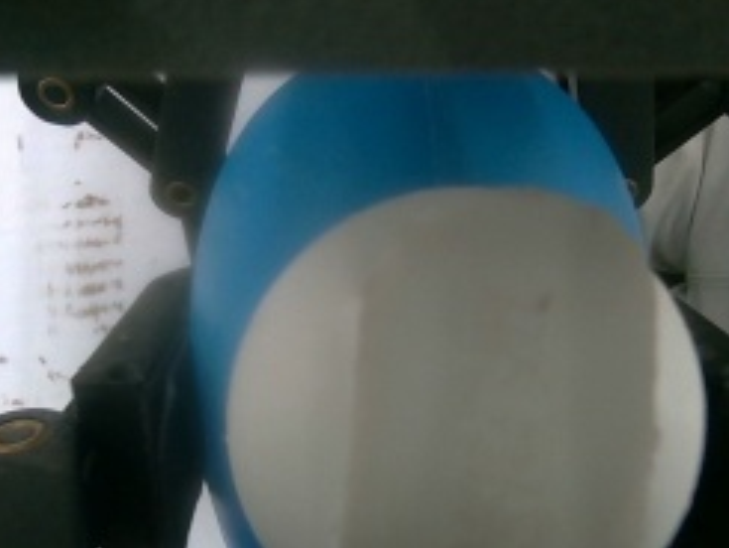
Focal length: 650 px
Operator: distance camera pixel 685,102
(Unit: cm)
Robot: 9.9
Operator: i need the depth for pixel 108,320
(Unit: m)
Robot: 0.331
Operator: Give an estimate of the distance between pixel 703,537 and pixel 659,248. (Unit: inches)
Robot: 18.7
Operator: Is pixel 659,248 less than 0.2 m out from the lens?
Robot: No.
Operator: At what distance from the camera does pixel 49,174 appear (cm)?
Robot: 33.0
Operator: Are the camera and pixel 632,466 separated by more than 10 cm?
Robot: No.
